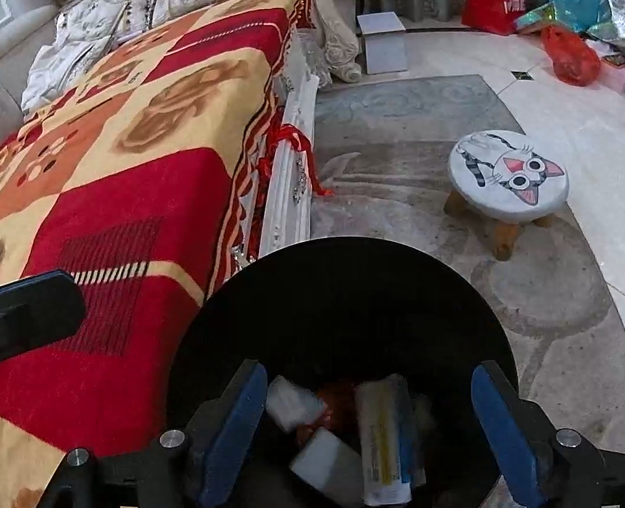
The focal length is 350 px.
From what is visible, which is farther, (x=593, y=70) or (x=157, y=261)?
(x=593, y=70)

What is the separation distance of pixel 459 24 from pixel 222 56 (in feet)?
5.797

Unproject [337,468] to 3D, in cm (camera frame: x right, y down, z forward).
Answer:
(1.9, 21.2, 30.6)

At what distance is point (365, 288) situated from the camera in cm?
24.7

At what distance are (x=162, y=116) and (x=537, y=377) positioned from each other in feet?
2.470

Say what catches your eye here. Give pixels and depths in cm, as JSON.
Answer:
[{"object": "small round stool", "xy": [508, 176], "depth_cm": 63.3}, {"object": "small white box", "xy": [327, 466], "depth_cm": 30.7}, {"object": "black bin", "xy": [338, 305], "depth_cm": 26.1}]

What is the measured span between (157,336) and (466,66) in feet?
5.046

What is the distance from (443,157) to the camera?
932mm

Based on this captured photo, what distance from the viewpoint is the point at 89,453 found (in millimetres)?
67

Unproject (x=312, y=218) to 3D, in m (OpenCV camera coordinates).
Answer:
(0.000, -0.089, 0.901)

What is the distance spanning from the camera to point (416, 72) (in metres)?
1.265

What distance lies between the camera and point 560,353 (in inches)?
21.95

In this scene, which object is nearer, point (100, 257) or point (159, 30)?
point (100, 257)

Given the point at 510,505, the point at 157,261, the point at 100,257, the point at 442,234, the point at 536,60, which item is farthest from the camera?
the point at 536,60

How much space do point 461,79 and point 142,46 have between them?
1.133 meters

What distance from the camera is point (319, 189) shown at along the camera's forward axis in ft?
2.917

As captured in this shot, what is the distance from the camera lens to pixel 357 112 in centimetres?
114.7

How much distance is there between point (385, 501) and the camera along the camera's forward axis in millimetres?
263
